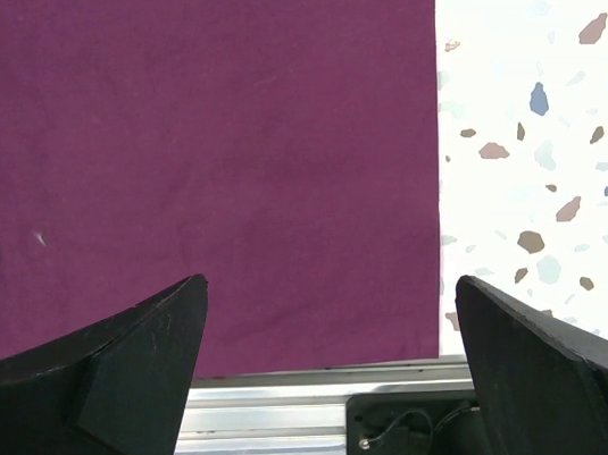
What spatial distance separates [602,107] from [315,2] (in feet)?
0.666

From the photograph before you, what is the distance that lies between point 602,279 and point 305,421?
256 millimetres

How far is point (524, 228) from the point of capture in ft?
1.020

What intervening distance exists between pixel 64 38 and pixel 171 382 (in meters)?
0.255

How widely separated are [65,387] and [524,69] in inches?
12.04

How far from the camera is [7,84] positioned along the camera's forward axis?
0.293 metres

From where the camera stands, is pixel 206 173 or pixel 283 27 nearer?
pixel 283 27

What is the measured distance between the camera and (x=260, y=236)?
31.5cm

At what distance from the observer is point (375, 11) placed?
0.275 metres

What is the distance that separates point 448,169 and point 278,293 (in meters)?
0.148

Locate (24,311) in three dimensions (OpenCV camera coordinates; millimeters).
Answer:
(-203, 61, 336)

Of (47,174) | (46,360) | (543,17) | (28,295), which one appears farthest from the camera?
(28,295)

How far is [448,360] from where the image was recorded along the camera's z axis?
1.122 feet

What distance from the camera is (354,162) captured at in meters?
0.300

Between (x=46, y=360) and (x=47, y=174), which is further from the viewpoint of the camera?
(x=47, y=174)

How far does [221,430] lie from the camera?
36.2cm

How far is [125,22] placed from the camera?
0.281 metres

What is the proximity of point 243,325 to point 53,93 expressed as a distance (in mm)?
198

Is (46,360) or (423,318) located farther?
(423,318)

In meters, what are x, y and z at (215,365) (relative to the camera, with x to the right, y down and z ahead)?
(-0.067, 0.106, 0.344)

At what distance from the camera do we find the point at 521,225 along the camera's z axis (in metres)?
0.311

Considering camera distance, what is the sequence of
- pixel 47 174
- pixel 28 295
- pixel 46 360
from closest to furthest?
1. pixel 46 360
2. pixel 47 174
3. pixel 28 295

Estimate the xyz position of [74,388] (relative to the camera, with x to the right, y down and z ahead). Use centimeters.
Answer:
(-3.8, 2.7, 7.6)
